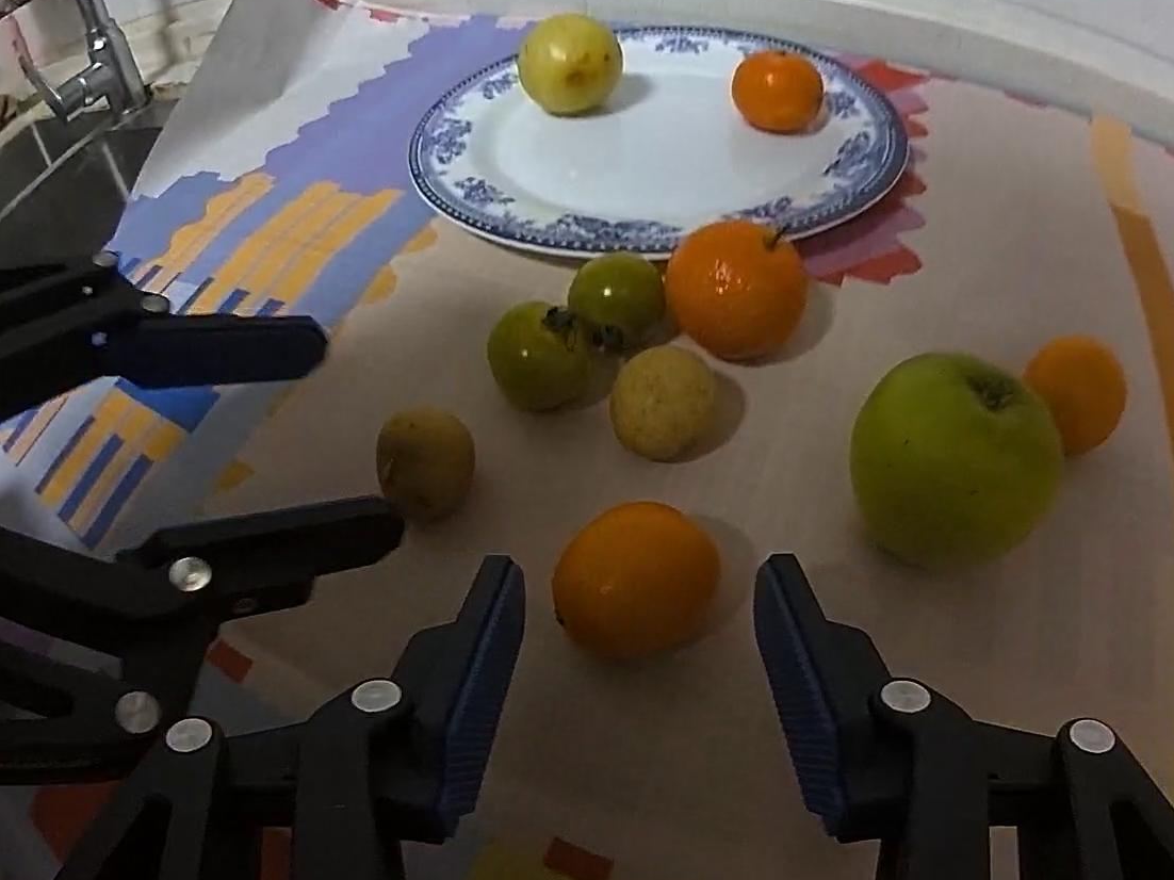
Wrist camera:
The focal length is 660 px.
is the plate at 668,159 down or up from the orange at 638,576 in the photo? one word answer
up
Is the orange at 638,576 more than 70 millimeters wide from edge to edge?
no
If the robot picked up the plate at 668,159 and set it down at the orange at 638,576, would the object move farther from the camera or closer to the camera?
closer
